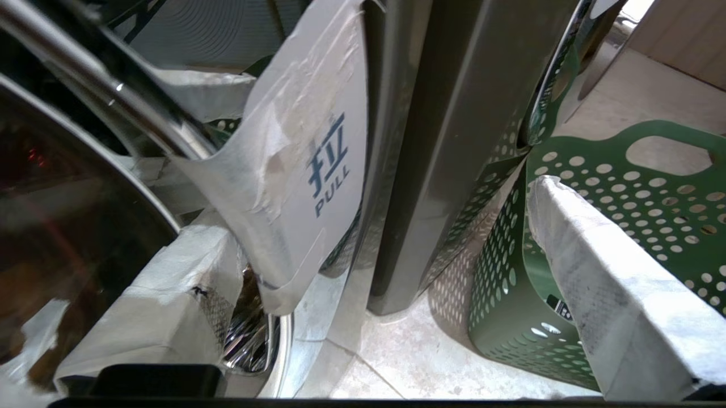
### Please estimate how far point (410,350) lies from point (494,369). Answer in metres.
0.144 meters

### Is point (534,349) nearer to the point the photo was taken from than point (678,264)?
yes

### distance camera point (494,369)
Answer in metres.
0.622 meters

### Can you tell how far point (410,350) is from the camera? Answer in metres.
0.642 meters

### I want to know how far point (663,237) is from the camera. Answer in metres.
0.545 meters

